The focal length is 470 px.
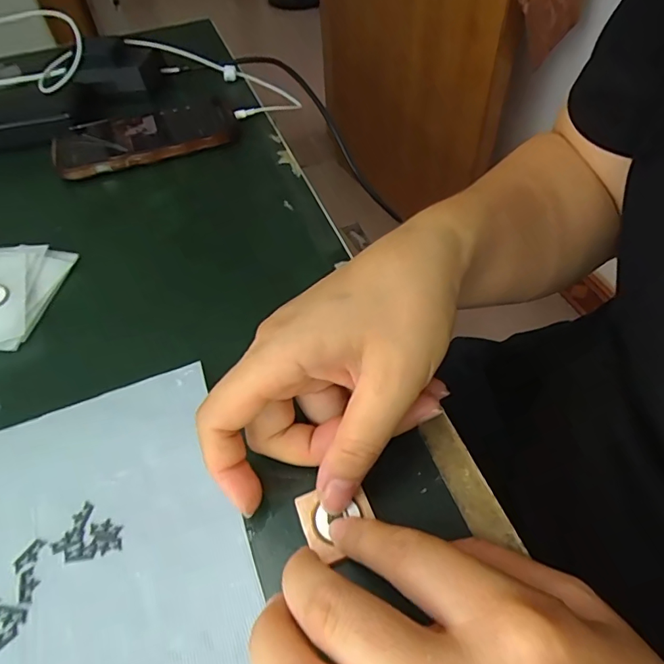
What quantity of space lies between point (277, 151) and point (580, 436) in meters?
0.308

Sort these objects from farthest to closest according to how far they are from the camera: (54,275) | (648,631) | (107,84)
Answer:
1. (107,84)
2. (54,275)
3. (648,631)

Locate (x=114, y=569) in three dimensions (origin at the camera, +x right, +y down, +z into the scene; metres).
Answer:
(-0.089, 0.097, 0.193)

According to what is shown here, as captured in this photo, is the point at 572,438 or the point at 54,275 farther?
the point at 54,275

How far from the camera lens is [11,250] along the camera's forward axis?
1.026ft

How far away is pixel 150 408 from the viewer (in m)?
0.239

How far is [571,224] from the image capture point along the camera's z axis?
27.8 cm

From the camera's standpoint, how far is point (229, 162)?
15.40 inches

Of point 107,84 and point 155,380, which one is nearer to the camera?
point 155,380

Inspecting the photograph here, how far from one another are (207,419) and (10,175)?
0.377 meters

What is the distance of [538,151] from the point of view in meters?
0.299

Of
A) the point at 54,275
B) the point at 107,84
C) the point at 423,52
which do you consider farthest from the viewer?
the point at 423,52

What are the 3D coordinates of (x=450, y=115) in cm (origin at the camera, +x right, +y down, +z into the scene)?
(27.9, -51.3, 112.1)

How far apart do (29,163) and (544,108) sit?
101.3 cm

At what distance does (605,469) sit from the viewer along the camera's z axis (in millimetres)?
239

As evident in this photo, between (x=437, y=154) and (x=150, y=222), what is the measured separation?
985 millimetres

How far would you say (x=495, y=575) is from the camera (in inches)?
5.07

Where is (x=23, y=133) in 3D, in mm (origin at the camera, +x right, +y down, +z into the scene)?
(-269, -173, 413)

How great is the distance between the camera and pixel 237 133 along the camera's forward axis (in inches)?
16.20

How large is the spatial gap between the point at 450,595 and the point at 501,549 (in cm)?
5.0

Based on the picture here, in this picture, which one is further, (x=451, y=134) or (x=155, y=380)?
(x=451, y=134)

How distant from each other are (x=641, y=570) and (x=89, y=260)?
14.20 inches

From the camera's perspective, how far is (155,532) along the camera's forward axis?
20.1 cm
